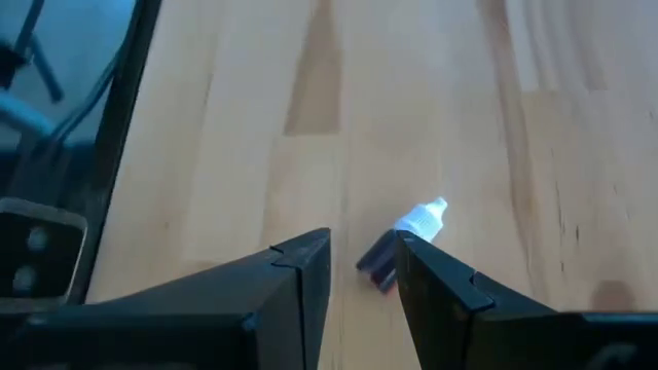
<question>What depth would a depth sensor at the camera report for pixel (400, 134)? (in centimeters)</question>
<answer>Approximately 17.5 cm</answer>
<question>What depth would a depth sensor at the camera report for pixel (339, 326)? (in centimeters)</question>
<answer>Approximately 15.2 cm</answer>
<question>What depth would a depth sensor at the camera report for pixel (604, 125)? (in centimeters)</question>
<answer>Approximately 15.9 cm</answer>
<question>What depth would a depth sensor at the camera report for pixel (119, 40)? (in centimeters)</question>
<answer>Approximately 23.2 cm</answer>
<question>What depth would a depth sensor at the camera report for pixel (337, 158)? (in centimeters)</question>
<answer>Approximately 17.7 cm</answer>
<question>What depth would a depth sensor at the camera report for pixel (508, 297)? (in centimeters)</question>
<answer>Approximately 6.3 cm</answer>
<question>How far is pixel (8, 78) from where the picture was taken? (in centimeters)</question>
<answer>Approximately 23.0 cm</answer>
